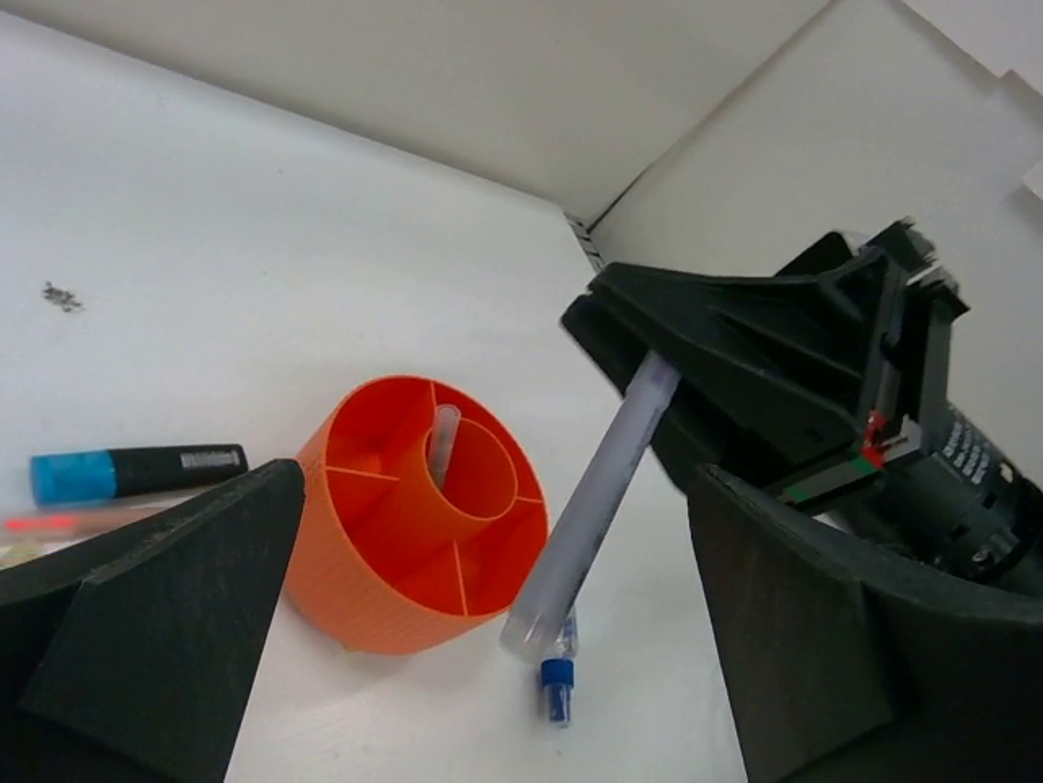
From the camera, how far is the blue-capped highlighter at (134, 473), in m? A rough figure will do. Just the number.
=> 0.33
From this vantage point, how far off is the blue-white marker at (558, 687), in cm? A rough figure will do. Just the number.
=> 42
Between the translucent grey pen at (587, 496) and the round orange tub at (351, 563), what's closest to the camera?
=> translucent grey pen
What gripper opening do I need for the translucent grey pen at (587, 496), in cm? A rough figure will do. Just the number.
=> 1
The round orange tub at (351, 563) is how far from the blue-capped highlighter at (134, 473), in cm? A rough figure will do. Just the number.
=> 13
